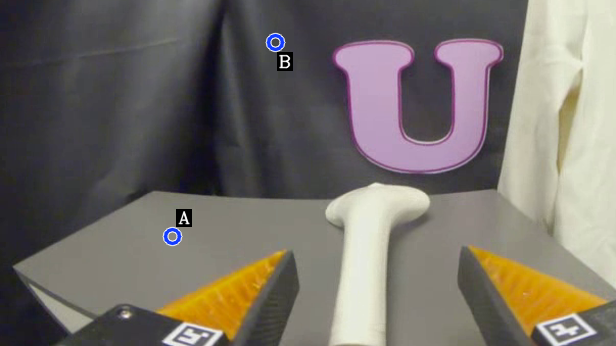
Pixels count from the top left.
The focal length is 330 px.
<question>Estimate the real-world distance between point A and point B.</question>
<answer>44.6 cm or so.</answer>
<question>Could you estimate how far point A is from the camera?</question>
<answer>Around 36.2 cm.</answer>
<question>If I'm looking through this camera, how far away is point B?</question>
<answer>I'd say 59.6 cm.</answer>
